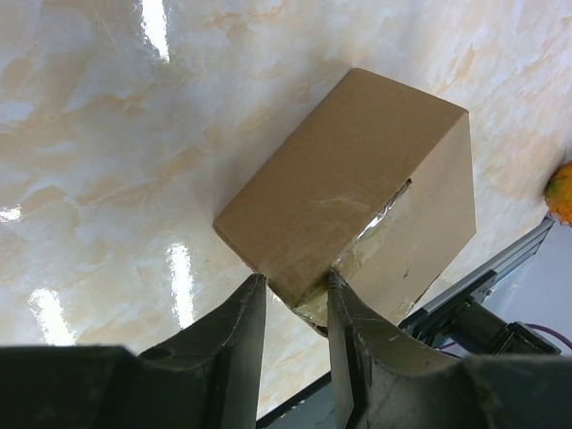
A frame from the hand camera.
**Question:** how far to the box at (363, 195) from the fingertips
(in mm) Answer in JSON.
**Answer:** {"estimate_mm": 43}

